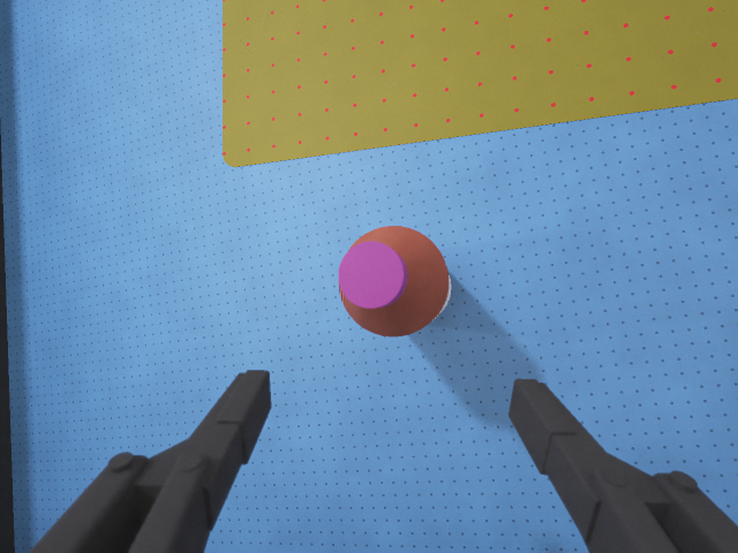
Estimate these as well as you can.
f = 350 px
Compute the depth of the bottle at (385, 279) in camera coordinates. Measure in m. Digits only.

0.156

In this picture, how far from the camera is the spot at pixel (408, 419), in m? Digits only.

0.321

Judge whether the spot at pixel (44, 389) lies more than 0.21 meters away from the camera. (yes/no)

Yes

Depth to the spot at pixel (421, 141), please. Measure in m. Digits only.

0.334

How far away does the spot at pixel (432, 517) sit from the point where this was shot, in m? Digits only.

0.310

